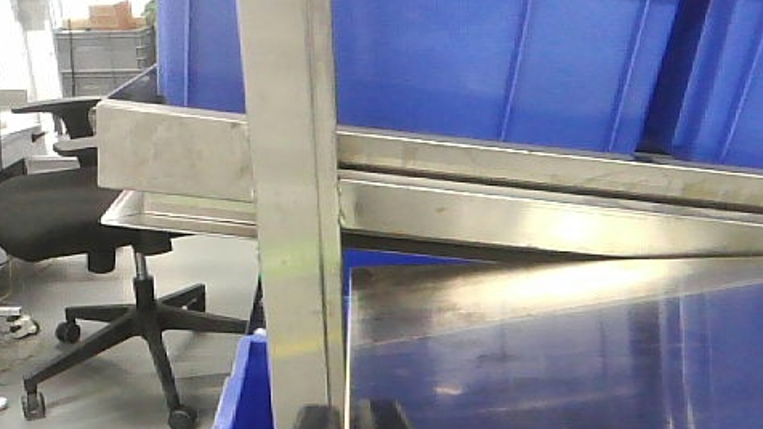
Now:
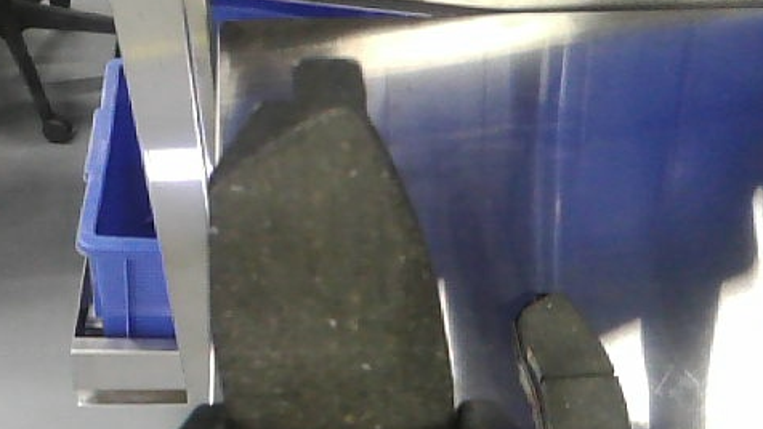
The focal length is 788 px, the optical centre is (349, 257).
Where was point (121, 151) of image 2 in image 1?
[246, 416]
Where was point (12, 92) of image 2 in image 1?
[146, 386]
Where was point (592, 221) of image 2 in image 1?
[735, 426]
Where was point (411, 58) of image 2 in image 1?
[529, 292]
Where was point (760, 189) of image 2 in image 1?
out of view
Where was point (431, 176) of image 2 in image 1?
[559, 384]
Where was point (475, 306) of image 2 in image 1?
out of view
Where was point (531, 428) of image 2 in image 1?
out of view
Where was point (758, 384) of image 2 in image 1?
out of view
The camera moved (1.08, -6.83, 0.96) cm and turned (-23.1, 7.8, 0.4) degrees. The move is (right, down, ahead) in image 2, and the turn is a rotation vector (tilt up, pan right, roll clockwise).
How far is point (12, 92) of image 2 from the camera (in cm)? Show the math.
Match in image 1: (146, 386)
Lens distortion: small
Corrected for the turn = (146, 386) rotated by (23.1, -7.8, -0.4) degrees = (21, 63)
Disparity in y = 63 - 92 = -29 px
Pixels from centre = 63 - 257 = -194 px
Depth = (focal length × move down - pixels from centre × move ahead) / disparity = (788 × (-6.83) - (-194) × 0.96) / (-29) = (-5382.04 - (-186.24)) / (-29) = -5195.8 / (-29) = 179.2 cm
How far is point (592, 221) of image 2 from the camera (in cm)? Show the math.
Match in image 1: (735, 426)
Lens distortion: small
Corrected for the turn = (735, 426) rotated by (23.1, -7.8, -0.4) degrees = (608, 101)
Disparity in y = 101 - 221 = -120 px
Pixels from centre = 101 - 257 = -156 px
Depth = (focal length × move down - pixels from centre × move ahead) / disparity = (788 × (-6.83) - (-156) × 0.96) / (-120) = (-5382.04 - (-149.76)) / (-120) = -5232.28 / (-120) = 43.6 cm
